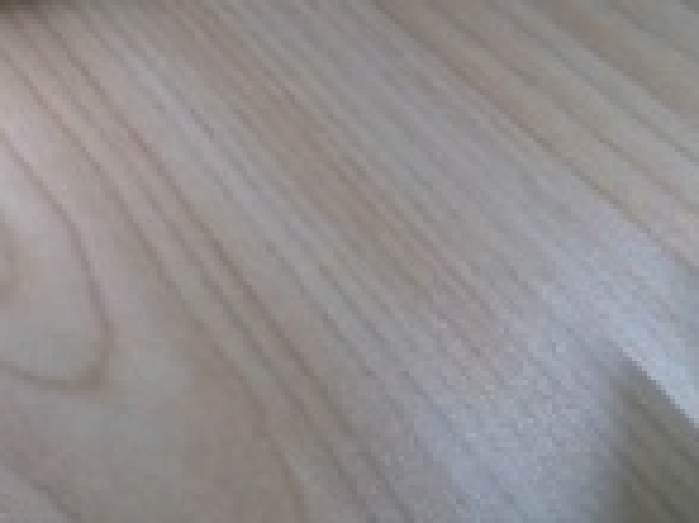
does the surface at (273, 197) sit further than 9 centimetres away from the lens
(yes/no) Yes.
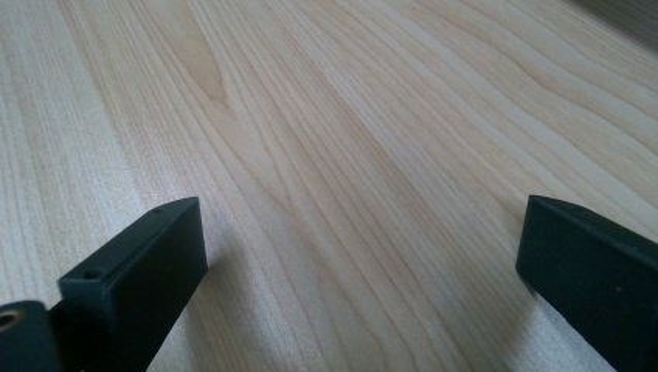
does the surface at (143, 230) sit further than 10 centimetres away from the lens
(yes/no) No.
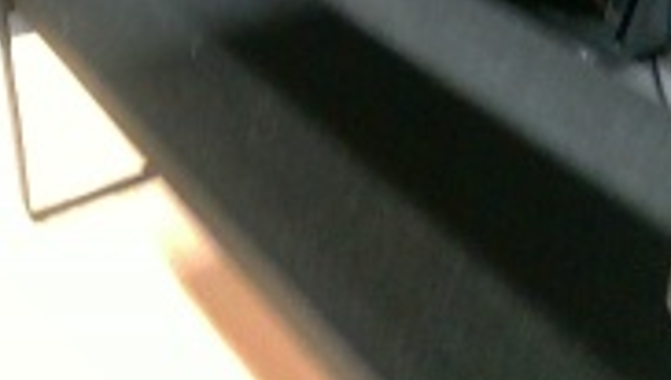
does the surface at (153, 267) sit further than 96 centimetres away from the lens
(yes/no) No.
